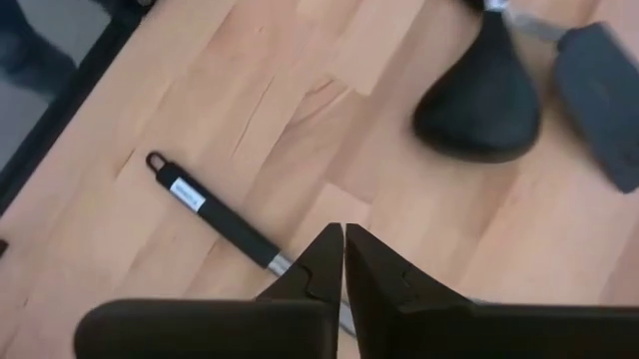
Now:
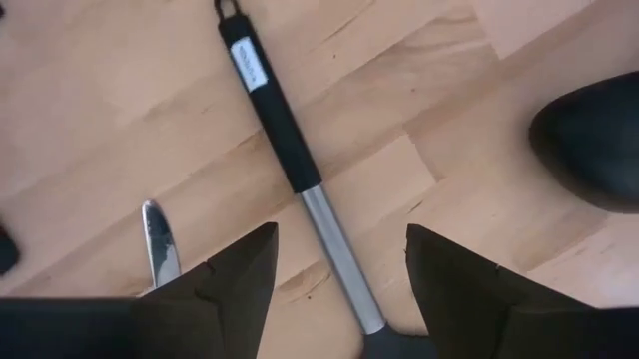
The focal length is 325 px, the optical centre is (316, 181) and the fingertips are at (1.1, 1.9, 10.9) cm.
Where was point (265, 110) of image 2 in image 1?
[214, 220]
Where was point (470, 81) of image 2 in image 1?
[354, 121]
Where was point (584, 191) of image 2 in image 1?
[481, 157]
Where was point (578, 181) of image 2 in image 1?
[472, 152]
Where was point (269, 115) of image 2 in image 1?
[218, 223]
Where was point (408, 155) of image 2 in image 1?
[338, 196]
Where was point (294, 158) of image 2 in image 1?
[252, 245]
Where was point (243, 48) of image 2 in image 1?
[178, 185]
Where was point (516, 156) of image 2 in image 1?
[420, 154]
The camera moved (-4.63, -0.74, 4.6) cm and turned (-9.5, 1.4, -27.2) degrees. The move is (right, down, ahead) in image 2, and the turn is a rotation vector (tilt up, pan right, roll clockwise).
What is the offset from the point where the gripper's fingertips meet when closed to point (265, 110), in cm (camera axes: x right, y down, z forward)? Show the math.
Same point in image 1: (214, 220)
Lens distortion: small
With the camera's turn undone = (214, 220) rotated by (9.5, -1.4, 27.2) degrees = (211, 115)
Shift in x = 211 - 265 = -54 px
Pixels from centre = 211 - 316 = -105 px
Depth = (focal length * move right - pixels from centre * move ahead) / shift = (325 * (-4.63) - (-105) * 4.6) / (-54) = (-1504.75 - (-483)) / (-54) = -1021.75 / (-54) = 18.9 cm
Right of the camera = (x - centre x) * depth / focal length = (265 - 316) * 18.9 / 325 = -3.0 cm
Down from the camera = (y - centre y) * depth / focal length = (110 - 181) * 18.9 / 325 = -4.1 cm
Offset = (right, down, depth) - fingertips = (-3.0, -4.1, 18.9) - (1.1, 1.9, 10.9) = (-4.1, -6.0, 8.0) cm
Between the fingers? no
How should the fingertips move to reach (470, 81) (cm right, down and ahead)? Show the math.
Same point in image 1: (354, 121)
Lens distortion: small
With the camera's turn undone = (354, 121) rotated by (9.5, -1.4, 27.2) degrees = (385, 89)
Shift in x = 385 - 470 = -85 px
Pixels from centre = 385 - 316 = 69 px
Depth = (focal length * move right - pixels from centre * move ahead) / shift = (325 * (-4.63) - 69 * 4.6) / (-85) = (-1504.75 - 317.4) / (-85) = -1822.15 / (-85) = 21.4 cm
Right of the camera ~ 10.3 cm
Down from the camera ~ -6.7 cm
Offset = (right, down, depth) - fingertips = (10.3, -6.7, 21.4) - (1.1, 1.9, 10.9) = (9.2, -8.6, 10.5) cm
Between the fingers? no
